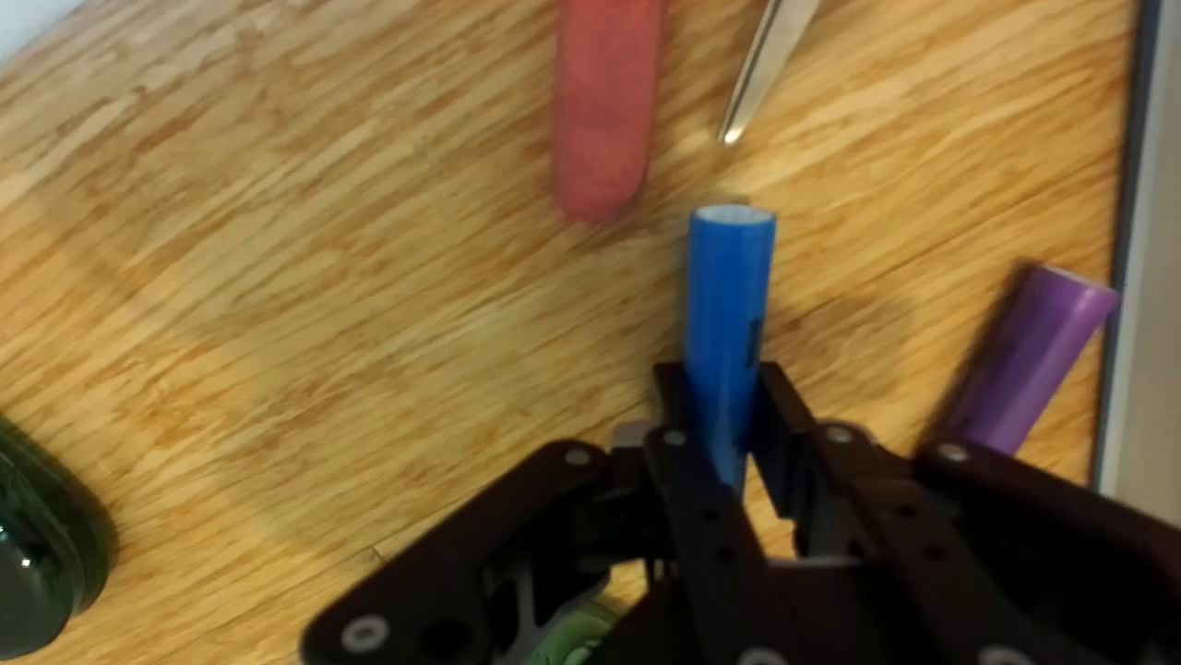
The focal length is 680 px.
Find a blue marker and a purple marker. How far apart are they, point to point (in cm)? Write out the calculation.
Blue marker: at (729, 285), depth ≈ 14.3 cm
Purple marker: at (1032, 361), depth ≈ 16.2 cm
Difference across the image ≈ 7.8 cm
Depth difference = 16.2 - 14.3 = 1.9 cm
Straight-line distance = √(difference across the image² + depth difference²) = √(7.8² + 1.9²) = 8.0 cm
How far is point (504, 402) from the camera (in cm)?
17.7
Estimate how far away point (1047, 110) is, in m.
0.154
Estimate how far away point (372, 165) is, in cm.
15.5
